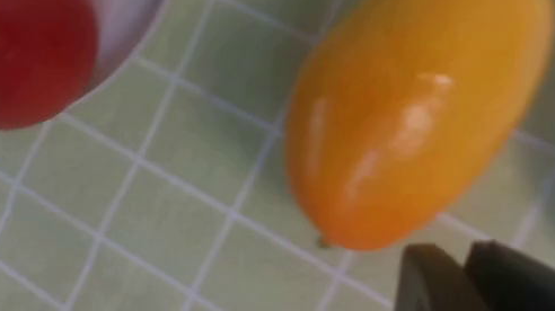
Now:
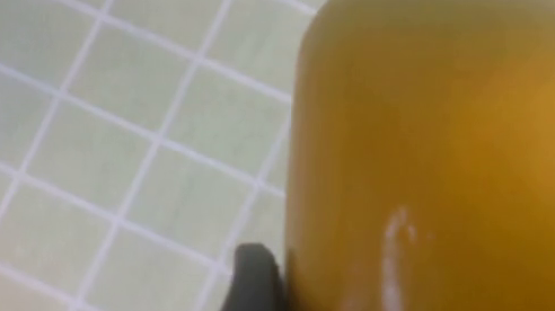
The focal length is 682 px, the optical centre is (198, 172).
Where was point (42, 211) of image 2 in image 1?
out of view
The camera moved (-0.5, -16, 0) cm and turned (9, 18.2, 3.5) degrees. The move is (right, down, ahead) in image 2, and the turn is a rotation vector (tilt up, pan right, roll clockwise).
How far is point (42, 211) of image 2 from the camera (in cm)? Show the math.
In image 1: out of view, so can't triangulate
Estimated depth ≈ 29.7 cm
